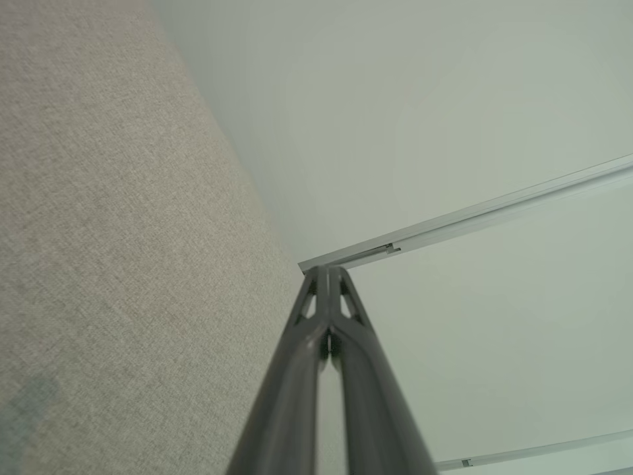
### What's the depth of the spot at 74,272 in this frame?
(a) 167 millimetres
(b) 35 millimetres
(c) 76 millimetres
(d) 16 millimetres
a

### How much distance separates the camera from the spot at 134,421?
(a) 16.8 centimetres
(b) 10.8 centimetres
a

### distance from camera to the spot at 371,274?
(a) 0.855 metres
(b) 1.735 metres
a

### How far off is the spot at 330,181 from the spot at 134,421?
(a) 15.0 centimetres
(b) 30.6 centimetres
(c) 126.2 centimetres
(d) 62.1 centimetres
d

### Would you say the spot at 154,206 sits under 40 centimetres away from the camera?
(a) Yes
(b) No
a

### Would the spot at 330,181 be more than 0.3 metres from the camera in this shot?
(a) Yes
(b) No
a

